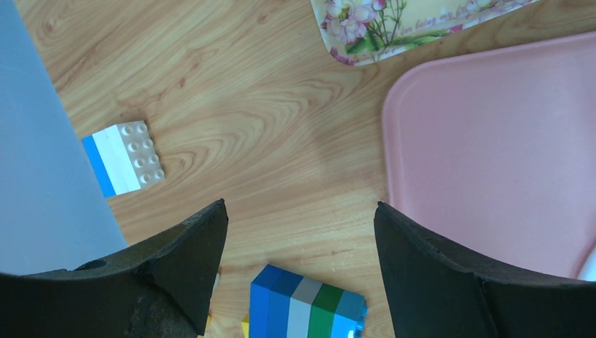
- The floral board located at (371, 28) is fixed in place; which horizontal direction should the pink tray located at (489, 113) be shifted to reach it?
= left
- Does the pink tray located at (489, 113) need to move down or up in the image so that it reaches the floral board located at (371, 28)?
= up
